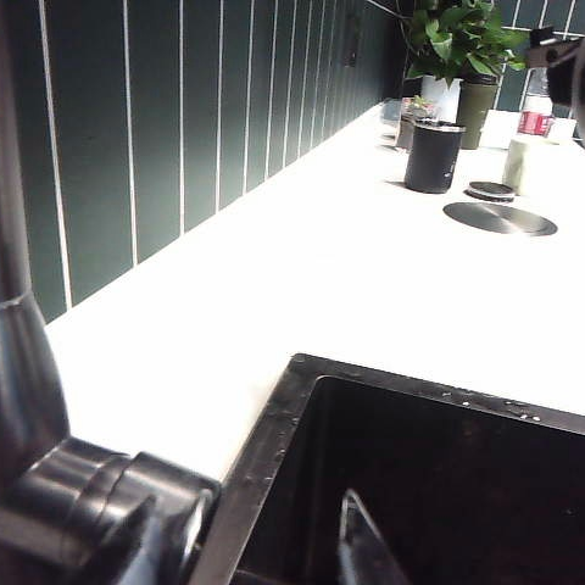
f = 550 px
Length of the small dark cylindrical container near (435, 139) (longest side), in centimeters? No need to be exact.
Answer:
11
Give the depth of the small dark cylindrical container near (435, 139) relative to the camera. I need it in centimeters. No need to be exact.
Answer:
90
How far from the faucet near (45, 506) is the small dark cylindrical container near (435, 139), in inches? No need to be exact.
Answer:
33
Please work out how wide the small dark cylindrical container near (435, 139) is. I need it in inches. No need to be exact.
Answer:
3
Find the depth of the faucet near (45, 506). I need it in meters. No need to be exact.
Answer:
0.17
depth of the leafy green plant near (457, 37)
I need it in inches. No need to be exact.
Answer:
60
